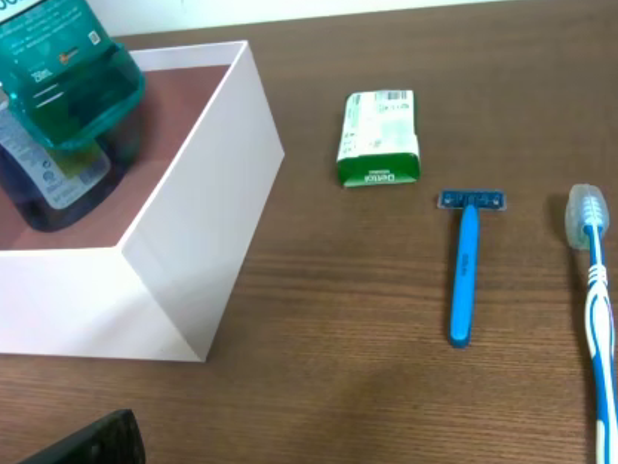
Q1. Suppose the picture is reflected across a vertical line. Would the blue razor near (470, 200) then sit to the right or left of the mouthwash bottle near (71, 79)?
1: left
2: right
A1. 1

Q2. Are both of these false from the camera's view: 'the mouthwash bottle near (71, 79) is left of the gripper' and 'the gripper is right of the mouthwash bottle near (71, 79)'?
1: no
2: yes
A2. 1

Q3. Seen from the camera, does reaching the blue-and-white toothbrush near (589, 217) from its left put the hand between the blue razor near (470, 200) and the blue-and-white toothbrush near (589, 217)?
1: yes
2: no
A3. 1

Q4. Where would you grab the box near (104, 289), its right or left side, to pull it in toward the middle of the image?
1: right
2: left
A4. 1

